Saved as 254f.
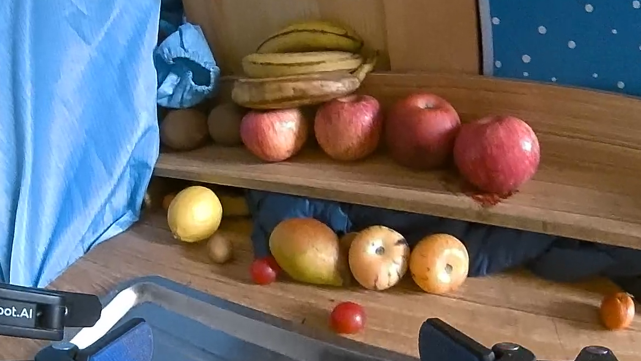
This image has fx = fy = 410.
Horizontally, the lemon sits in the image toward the left.
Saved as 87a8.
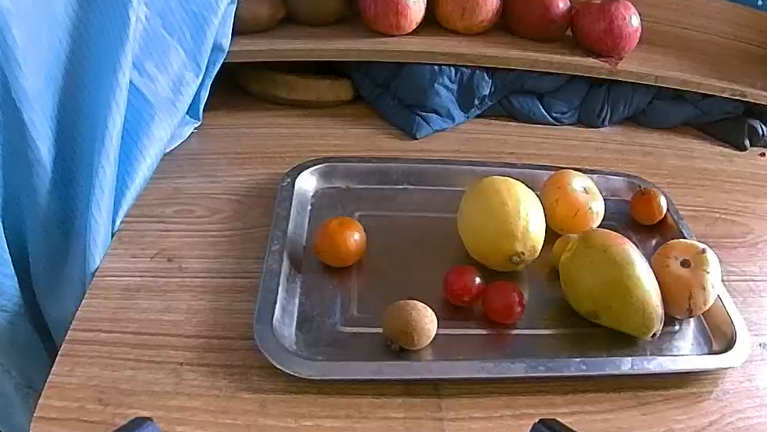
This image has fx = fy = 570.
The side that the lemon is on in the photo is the right.
